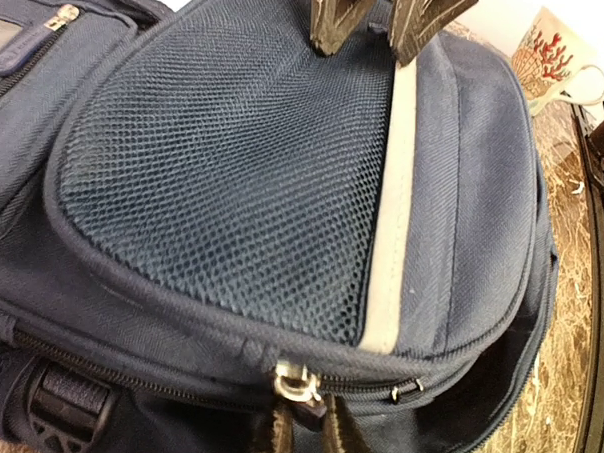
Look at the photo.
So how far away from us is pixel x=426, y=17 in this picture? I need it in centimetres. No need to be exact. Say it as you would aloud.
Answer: Thirteen centimetres.
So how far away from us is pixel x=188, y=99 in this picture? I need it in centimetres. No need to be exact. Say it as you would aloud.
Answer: Ten centimetres.
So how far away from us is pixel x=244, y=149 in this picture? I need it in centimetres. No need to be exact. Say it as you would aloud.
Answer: Ten centimetres.
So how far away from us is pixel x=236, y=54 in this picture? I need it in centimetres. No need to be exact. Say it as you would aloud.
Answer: Twelve centimetres.
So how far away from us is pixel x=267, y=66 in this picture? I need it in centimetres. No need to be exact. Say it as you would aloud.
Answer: Twelve centimetres.
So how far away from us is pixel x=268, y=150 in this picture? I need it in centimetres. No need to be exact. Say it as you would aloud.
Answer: Ten centimetres.
